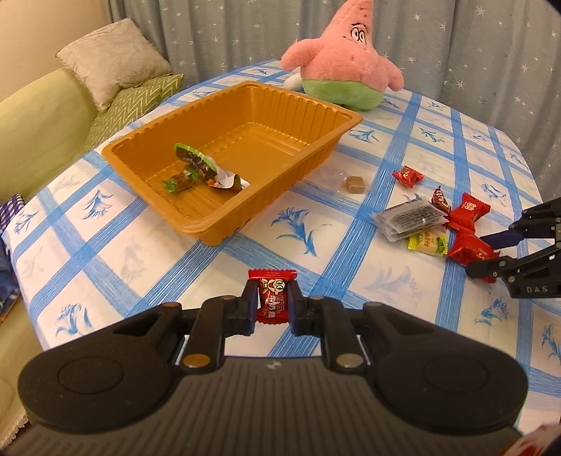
Q1. Estimate how far from the lens the orange tray at (224, 154) is.
[A] 0.196 m
[B] 0.108 m
[C] 0.355 m
A1. [C] 0.355 m

Q2. How far off is the orange tray at (224, 154) from the plush at (345, 67)?
[A] 0.249 m
[B] 0.379 m
A2. [A] 0.249 m

Q3. distance from camera to the plush at (345, 67)?
[A] 0.369 m
[B] 0.749 m
A3. [A] 0.369 m

Q4. Distance to the surface at (49, 215) exceeds distance to the surface at (408, 416) by how much?
[A] 0.717 m
[B] 0.415 m
[C] 1.239 m
[D] 0.240 m
A4. [D] 0.240 m

Q5. Which object has the greater depth, the small red candy at (274, 296) or the surface at (271, 350)?
[A] the surface at (271, 350)
[B] the small red candy at (274, 296)
A5. [A] the surface at (271, 350)

Q6. distance camera the surface at (62, 217)
[A] 0.276 m
[B] 0.499 m
A6. [A] 0.276 m

Q7. Estimate the distance between the camera and the surface at (62, 158).
[A] 0.507 m
[B] 0.295 m
[C] 0.870 m
A7. [C] 0.870 m

